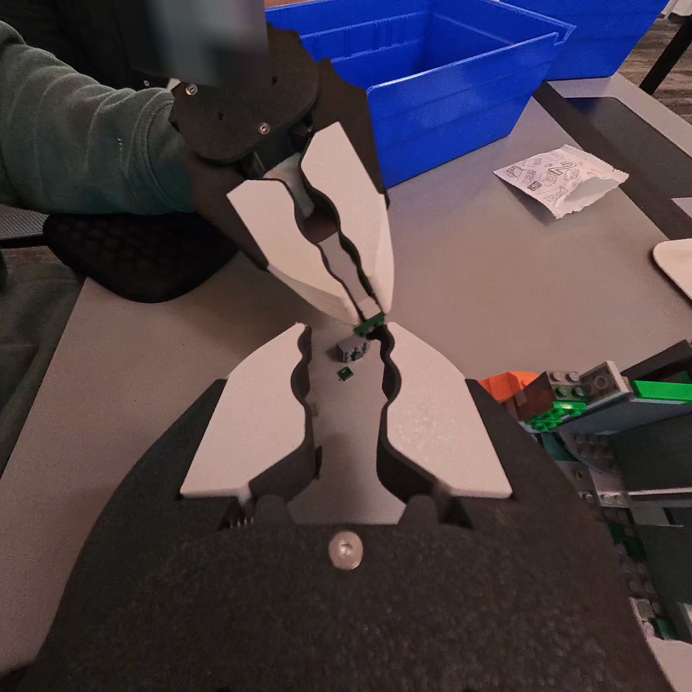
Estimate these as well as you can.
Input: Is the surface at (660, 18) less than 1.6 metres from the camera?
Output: No.
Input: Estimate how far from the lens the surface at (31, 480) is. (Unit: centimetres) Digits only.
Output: 17.1
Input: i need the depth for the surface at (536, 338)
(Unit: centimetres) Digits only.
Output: 23.2
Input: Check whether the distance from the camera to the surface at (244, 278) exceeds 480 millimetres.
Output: No.
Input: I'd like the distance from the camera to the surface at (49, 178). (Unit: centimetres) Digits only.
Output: 24.4
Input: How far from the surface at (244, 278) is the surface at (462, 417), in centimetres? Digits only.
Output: 22.7
